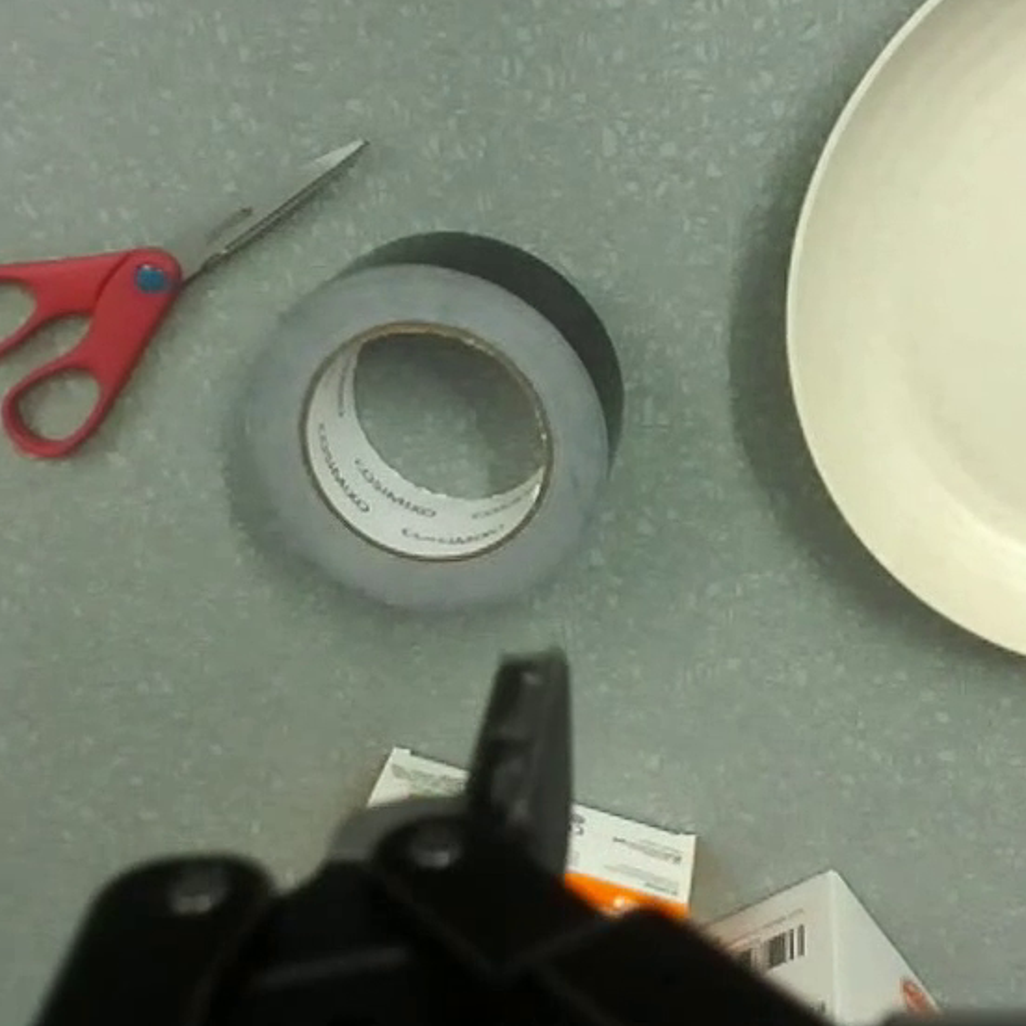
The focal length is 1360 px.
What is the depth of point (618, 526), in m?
0.495
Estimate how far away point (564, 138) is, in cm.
44.2
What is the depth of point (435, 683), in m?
0.527
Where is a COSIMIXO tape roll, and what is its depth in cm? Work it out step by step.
Location: (443, 552)
Edge pixels: (358, 589), (507, 246)
Apparent size = √((507 - 358)² + (589 - 246)²) = 374 px
Actual size ≈ 12.4 cm
Depth = focal length · actual size / apparent size = 1360 · 12.4 / 374 = 45.1 cm
